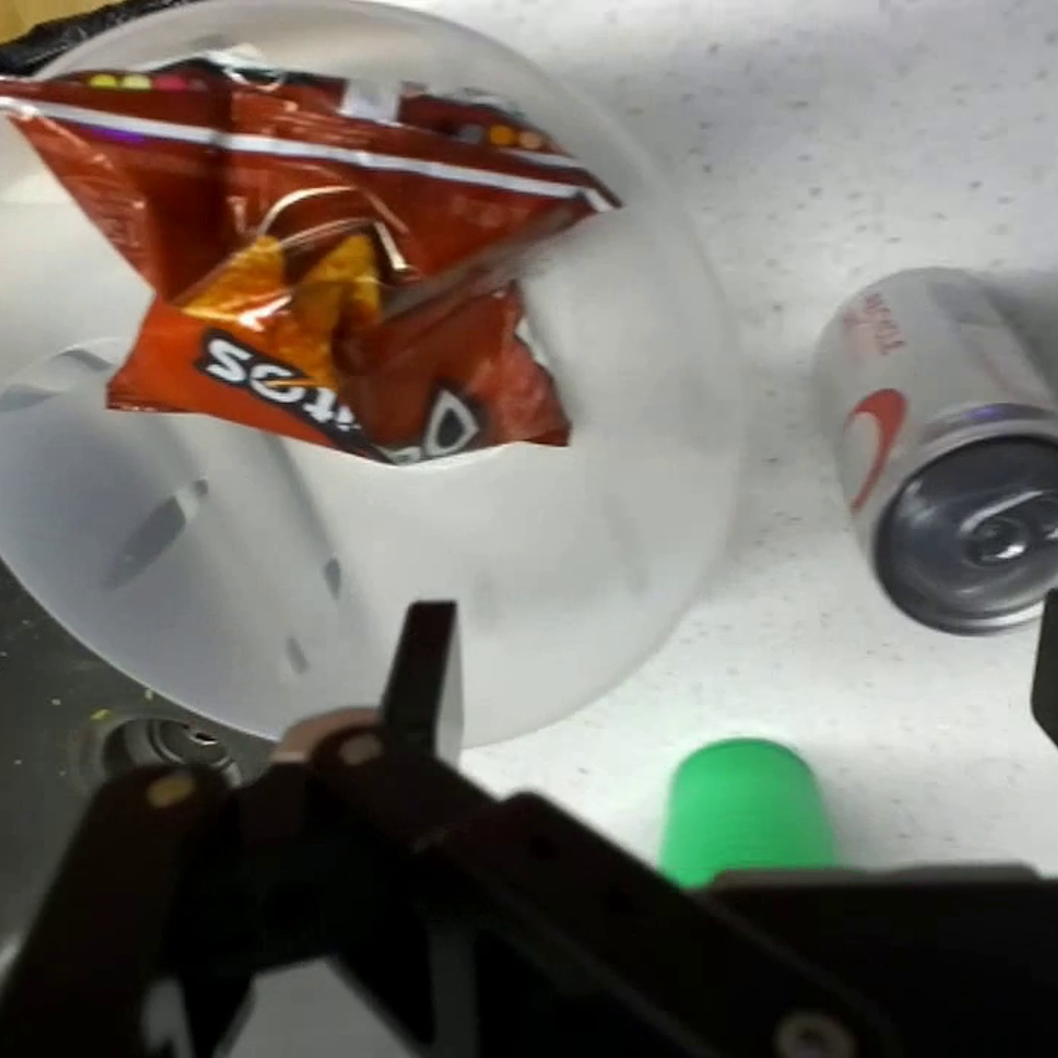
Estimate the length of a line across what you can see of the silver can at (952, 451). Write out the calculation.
Physical size ≈ 5.0 cm
Opposite edges: (851, 512), (1052, 391)
Apparent size = √((1052 - 851)² + (512 - 391)²) = 235 px
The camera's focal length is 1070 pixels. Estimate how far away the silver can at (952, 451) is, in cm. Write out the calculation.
Depth = focal length · physical size / apparent size = 1070 · 5.0 / 235 = 22.8 cm
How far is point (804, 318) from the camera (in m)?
0.323
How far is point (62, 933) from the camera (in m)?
0.086
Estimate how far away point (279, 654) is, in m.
0.335
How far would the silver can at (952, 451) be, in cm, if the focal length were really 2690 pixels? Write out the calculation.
Depth = focal length · physical size / apparent size = 2690 · 5.0 / 235 = 57.2 cm
